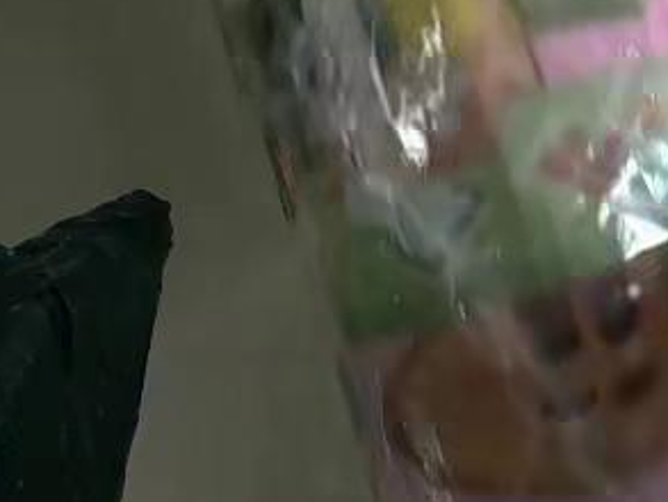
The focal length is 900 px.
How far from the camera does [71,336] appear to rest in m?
0.076

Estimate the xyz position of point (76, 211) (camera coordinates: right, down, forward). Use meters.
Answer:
(-0.030, -0.005, 0.106)

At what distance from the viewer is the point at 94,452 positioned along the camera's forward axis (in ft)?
0.269

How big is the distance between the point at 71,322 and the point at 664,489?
0.187ft

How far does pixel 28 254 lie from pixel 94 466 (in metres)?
0.020

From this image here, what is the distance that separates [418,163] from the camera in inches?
3.59

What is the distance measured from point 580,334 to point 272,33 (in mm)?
44

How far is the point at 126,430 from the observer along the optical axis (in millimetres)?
90

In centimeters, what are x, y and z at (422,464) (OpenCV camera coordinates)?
(0.9, 2.1, 9.3)

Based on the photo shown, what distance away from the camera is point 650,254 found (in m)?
0.091

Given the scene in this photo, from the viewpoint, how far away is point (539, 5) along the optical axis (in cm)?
9.2

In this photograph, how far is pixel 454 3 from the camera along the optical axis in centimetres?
9.1

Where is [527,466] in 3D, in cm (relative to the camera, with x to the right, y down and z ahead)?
(1.9, 2.1, 9.0)

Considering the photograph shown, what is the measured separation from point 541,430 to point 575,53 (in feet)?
0.127

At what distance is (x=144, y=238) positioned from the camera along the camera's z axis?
3.61 inches

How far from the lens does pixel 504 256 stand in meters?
0.090

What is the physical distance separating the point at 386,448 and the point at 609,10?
0.052 meters
